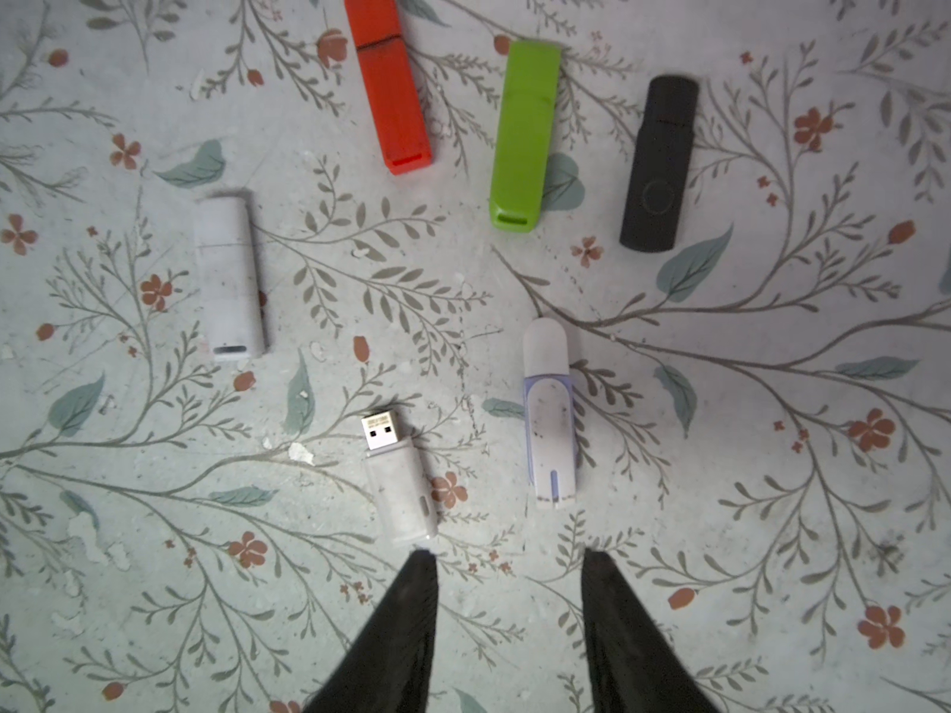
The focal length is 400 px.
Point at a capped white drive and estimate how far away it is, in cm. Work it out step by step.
Pixel: (229, 277)
Opposite edges: (198, 280), (257, 273)
Span in pixels = sqrt((257 - 198)^2 + (280 - 273)^2) = 59 px
Physical span: about 2.2 cm
Depth = focal length * physical span / span in pixels = 400 * 2.2 / 59 = 14.9 cm
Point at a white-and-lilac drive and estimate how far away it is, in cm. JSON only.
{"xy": [550, 414], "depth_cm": 14.7}
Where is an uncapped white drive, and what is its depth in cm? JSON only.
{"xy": [396, 476], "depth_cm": 15.3}
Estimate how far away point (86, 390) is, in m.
0.16
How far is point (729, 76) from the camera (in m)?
0.14
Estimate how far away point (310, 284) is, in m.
0.15
